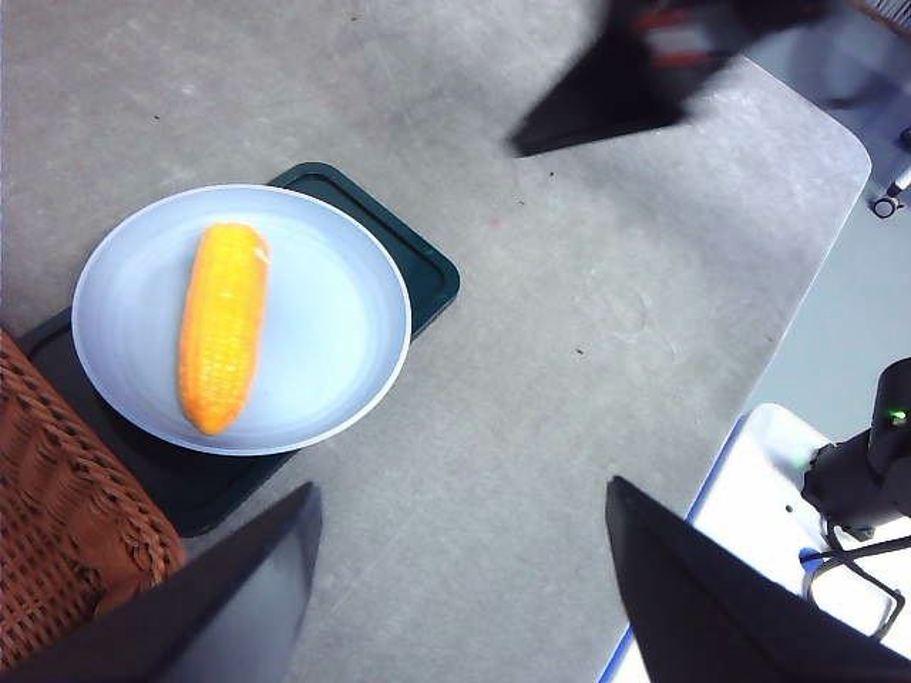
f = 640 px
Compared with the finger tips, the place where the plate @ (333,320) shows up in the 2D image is higher.
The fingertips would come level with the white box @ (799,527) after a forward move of 29 cm.
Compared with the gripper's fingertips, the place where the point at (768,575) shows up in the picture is lower.
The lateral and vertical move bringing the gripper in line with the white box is 24 cm right and 22 cm down.
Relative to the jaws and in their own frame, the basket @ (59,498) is 20 cm left, 12 cm down and 17 cm forward.
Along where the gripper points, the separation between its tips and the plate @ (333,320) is 33 cm.
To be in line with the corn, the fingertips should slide 15 cm left.
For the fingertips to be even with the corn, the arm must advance 26 cm.
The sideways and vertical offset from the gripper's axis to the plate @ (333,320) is 9 cm left and 7 cm down.
